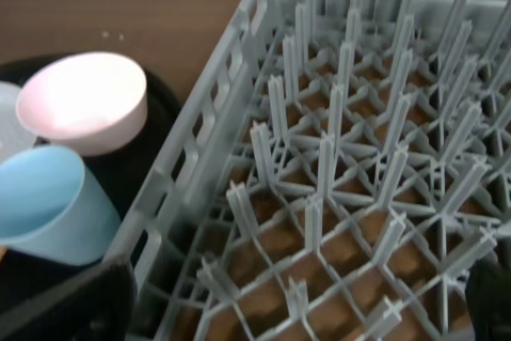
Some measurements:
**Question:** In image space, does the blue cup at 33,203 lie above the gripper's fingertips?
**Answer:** Yes.

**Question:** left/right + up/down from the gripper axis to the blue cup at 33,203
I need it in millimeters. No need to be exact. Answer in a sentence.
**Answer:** It's 216 millimeters to the left and 87 millimeters down in the gripper's frame.

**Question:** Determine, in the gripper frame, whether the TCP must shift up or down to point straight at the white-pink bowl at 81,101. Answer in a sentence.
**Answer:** Go down.

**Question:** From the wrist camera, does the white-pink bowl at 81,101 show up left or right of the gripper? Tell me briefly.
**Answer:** Should be left.

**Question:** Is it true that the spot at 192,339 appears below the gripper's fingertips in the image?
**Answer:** Yes.

